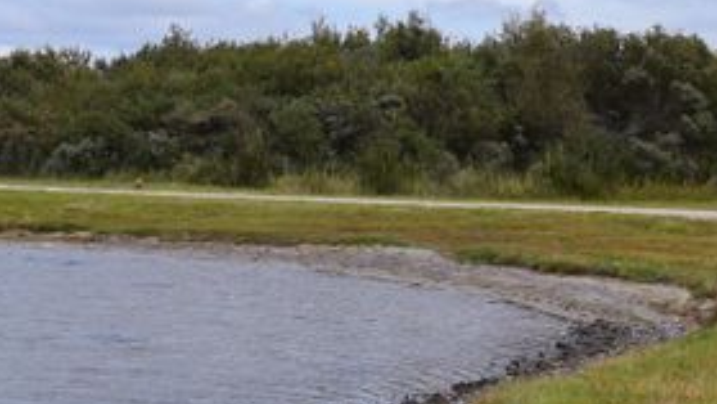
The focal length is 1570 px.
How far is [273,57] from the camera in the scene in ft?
219

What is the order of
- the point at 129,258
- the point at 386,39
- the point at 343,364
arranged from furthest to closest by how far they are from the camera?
1. the point at 386,39
2. the point at 129,258
3. the point at 343,364

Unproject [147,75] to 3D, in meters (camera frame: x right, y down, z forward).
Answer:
(-8.96, -5.36, 66.87)

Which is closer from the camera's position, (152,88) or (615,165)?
(615,165)

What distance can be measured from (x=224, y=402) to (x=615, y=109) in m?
43.4

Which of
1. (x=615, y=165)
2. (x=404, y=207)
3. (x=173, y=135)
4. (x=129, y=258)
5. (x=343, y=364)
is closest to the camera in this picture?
(x=343, y=364)

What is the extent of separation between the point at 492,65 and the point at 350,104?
783 cm

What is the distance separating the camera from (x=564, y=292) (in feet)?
86.4

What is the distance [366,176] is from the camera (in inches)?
1925

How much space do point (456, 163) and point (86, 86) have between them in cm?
2026

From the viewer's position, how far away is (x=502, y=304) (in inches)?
990

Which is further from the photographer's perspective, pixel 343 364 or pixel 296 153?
pixel 296 153

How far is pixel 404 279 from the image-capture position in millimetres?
28453

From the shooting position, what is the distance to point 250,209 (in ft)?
128

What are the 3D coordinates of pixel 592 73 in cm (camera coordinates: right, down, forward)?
(864, -475, 5814)

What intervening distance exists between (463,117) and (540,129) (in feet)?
9.11

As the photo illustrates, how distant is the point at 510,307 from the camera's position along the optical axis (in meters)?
24.8

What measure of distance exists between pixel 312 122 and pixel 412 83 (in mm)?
5689

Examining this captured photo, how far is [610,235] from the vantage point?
33.4m

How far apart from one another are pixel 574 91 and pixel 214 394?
41156 mm

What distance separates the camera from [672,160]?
51.8 m

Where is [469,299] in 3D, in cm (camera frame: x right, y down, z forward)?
(181, 160, 2575)
